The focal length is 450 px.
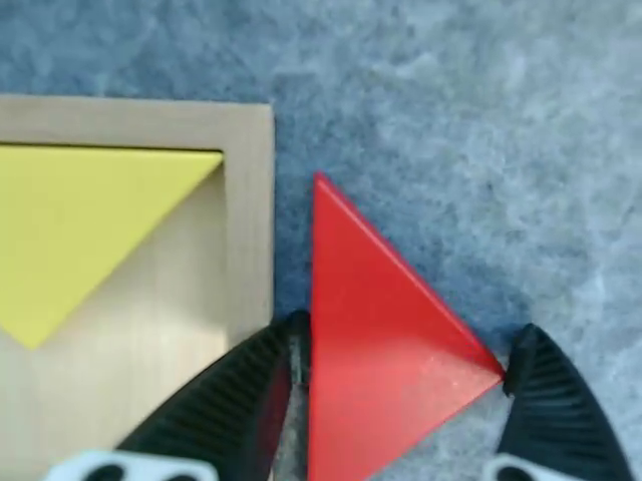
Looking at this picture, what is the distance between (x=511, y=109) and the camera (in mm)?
100

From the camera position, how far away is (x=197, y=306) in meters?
0.115

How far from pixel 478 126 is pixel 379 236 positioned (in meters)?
0.033

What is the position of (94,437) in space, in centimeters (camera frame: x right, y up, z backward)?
(-6.8, -5.6, -12.9)

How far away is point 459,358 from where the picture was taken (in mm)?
109

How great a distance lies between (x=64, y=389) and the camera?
12.5 centimetres

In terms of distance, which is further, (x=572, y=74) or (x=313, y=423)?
(x=313, y=423)

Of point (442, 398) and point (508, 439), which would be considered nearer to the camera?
point (508, 439)

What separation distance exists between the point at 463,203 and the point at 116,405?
0.107 meters

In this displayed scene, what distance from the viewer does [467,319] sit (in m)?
0.115

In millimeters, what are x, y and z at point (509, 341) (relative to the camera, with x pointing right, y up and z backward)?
(45, -26, -116)

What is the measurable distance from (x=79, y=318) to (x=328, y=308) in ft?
0.214

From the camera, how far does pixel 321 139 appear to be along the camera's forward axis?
103 mm

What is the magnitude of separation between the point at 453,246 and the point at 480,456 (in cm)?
6.3

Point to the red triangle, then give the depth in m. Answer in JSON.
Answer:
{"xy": [376, 351], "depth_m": 0.110}

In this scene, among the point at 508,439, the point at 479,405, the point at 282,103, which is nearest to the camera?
the point at 508,439

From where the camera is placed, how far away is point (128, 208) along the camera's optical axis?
0.098m

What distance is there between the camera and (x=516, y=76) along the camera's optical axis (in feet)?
0.320
